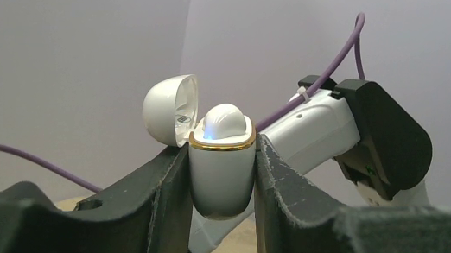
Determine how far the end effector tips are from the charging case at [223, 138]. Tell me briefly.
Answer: The gap from the gripper tips to the charging case at [223, 138] is around 0.042 m.
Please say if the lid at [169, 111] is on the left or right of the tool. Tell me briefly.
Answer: The side of the gripper that the lid at [169, 111] is on is the left.
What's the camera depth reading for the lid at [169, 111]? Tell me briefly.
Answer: Measured from the camera, the lid at [169, 111] is 0.105 m away.
